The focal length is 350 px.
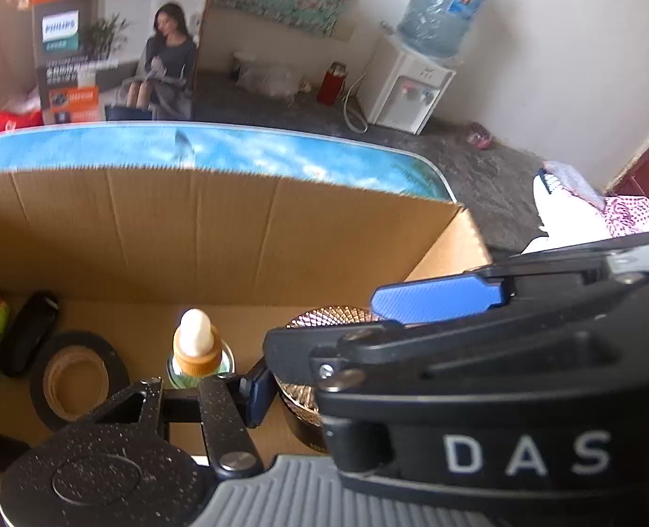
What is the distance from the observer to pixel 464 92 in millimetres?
1550

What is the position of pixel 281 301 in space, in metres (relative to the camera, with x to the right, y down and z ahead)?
(-0.030, 0.027, 0.246)

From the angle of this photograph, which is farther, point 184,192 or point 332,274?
point 332,274

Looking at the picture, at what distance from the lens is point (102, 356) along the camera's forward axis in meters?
0.175

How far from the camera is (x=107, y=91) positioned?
2.287 ft

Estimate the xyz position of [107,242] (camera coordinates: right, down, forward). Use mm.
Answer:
(-122, -13, 168)

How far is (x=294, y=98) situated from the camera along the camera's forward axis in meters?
1.359

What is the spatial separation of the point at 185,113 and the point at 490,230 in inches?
45.32

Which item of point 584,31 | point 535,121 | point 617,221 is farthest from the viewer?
point 535,121

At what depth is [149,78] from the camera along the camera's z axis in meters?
0.719

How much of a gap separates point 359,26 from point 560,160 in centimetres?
165.5

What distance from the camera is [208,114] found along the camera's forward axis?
1.137 meters

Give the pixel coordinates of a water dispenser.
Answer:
(407, 94)

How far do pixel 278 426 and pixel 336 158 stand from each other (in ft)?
0.942

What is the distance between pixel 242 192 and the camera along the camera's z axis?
0.531 ft

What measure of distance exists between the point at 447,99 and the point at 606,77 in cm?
111.5

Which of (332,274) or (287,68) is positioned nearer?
(332,274)

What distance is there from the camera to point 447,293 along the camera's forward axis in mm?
141
